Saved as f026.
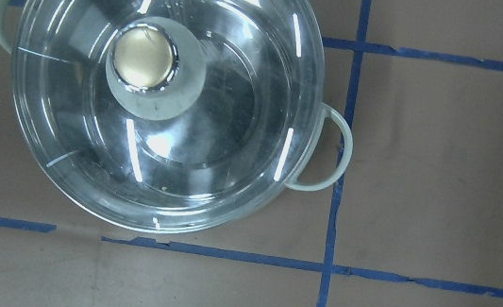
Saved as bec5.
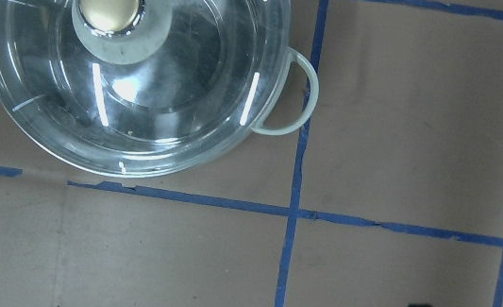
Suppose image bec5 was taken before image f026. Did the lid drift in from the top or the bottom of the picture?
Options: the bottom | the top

the top

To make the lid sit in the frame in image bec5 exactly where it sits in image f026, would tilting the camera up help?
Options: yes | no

yes

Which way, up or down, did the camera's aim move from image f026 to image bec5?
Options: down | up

down

